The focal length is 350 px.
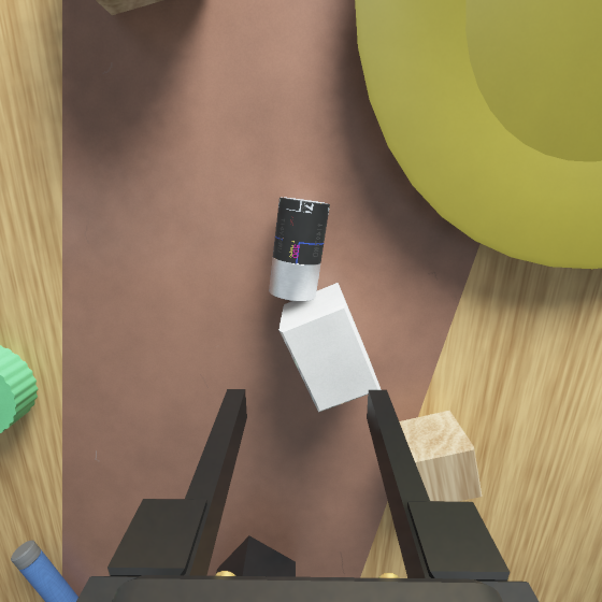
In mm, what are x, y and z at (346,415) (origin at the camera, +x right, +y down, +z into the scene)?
(30, 76, 229)

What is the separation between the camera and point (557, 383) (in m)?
0.221

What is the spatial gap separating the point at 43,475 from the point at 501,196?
1.125ft

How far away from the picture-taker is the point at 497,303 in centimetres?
20.6

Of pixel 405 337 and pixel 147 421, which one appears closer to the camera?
pixel 405 337

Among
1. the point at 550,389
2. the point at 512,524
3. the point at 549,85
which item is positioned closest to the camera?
the point at 549,85

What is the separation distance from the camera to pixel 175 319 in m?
0.211

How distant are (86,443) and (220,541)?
123 millimetres

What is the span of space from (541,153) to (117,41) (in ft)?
0.712

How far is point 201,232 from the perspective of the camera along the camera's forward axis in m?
0.195

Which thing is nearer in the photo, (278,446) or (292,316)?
(292,316)

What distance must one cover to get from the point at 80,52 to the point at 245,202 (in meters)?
0.105

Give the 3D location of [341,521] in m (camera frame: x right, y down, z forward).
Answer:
(0.030, 0.163, 0.257)

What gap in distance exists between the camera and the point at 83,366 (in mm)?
221

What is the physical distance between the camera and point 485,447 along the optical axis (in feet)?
0.775

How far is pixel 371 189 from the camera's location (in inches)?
7.37

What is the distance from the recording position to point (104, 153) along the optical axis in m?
0.183
